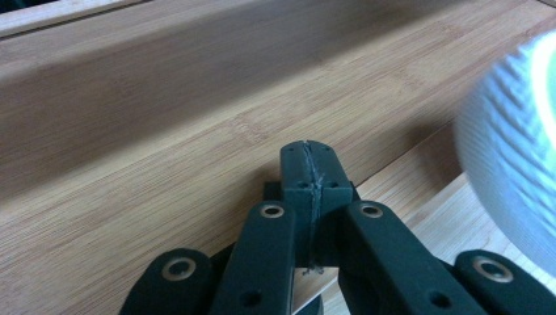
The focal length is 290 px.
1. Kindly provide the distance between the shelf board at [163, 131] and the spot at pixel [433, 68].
Around 15.0 cm.
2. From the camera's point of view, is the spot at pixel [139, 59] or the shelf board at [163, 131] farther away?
That would be the spot at pixel [139, 59].
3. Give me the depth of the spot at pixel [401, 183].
It's 11.4 cm away.
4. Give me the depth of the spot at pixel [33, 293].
Around 9.0 cm.
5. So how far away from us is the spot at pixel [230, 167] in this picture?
12.0 cm.
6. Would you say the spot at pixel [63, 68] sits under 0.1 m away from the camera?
no
